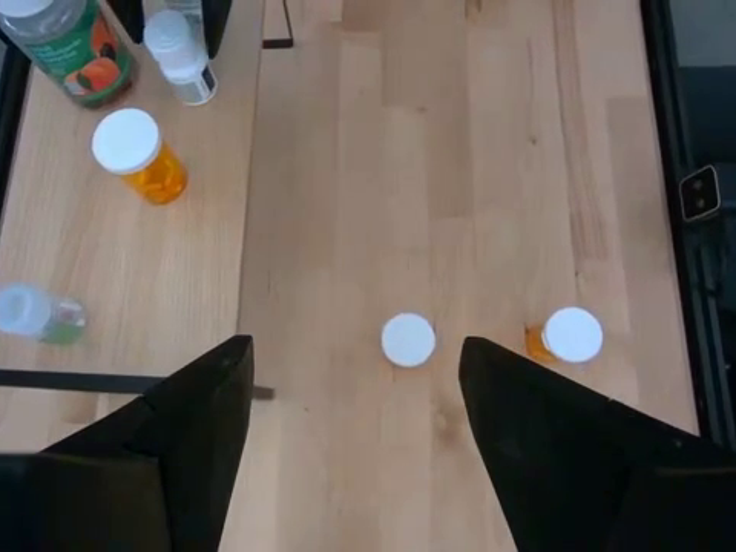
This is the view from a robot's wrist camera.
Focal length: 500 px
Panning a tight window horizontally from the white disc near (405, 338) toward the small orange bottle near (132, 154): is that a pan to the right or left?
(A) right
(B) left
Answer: (B) left
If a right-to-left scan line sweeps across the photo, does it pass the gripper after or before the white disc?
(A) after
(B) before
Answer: (A) after
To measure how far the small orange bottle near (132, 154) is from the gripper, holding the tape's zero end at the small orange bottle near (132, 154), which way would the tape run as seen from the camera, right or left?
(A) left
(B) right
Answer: (B) right
